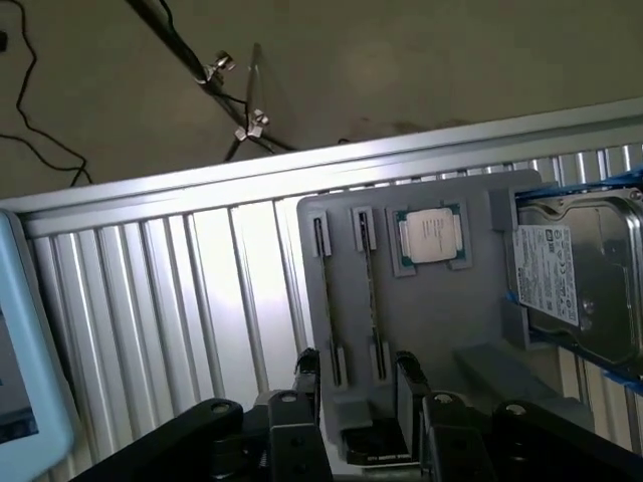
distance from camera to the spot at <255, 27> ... 1185 millimeters.
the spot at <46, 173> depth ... 1205 millimeters.
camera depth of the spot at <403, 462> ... 263 millimeters.
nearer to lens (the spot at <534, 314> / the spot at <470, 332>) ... The spot at <534, 314>.
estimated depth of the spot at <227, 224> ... 341 millimeters.
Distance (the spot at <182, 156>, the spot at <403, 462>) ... 1138 millimeters.
